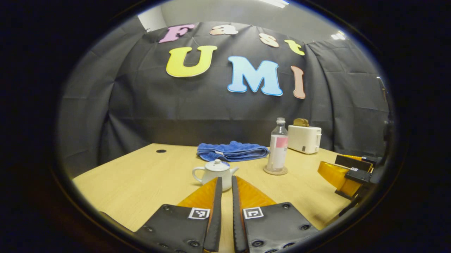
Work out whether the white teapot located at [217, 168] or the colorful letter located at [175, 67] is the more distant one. the colorful letter
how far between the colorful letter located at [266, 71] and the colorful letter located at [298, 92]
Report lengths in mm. about 290 mm
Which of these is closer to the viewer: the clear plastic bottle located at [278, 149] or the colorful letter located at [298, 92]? the clear plastic bottle
